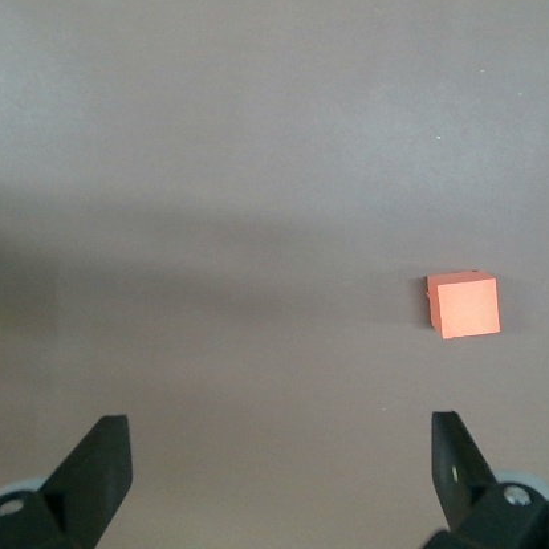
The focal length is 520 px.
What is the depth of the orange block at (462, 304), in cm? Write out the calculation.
Real size ≈ 6.7 cm
Opposite edges: (431, 307), (495, 301)
Apparent size = √((495 - 431)² + (307 - 301)²) = 64 px
Distance from the camera = focal length · real size / apparent size = 520 · 6.7 / 64 = 54.4 cm
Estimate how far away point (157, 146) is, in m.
0.589
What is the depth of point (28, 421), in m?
0.636
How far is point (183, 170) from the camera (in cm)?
59.1
